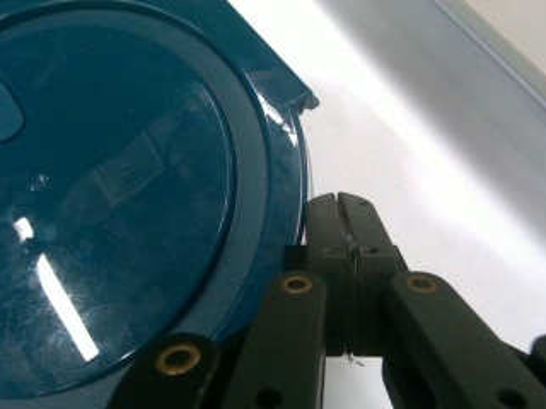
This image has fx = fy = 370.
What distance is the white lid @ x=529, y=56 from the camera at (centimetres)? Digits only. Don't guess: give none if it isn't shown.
none

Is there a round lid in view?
Yes.

